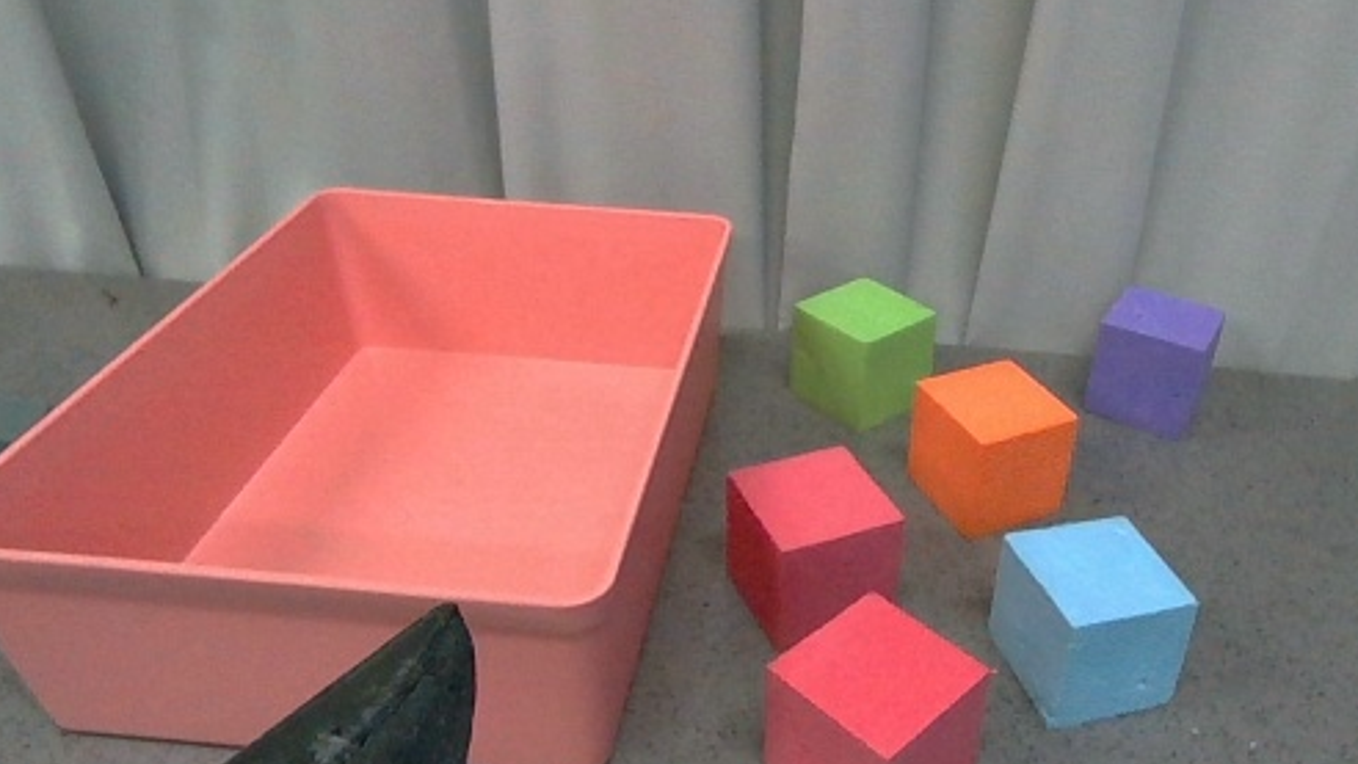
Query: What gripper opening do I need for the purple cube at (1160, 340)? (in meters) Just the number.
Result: 0.064
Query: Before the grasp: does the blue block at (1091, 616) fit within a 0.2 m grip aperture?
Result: yes
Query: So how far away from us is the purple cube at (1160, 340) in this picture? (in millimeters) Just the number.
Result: 624
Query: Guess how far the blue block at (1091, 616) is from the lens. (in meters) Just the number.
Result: 0.430
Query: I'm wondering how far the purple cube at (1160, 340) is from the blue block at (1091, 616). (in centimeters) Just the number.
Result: 24.7
